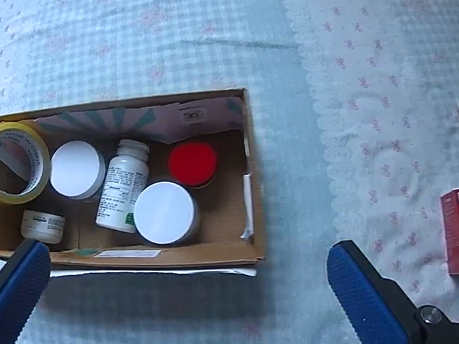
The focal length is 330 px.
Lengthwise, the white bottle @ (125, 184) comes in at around 104 mm.
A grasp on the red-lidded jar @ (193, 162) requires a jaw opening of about 53 mm.
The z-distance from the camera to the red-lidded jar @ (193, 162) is 356 mm.
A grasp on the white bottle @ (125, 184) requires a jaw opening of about 45 mm.
